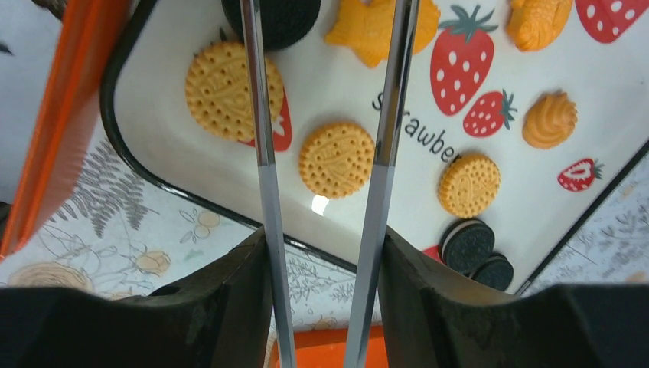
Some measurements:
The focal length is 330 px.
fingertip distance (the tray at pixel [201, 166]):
8.7 cm
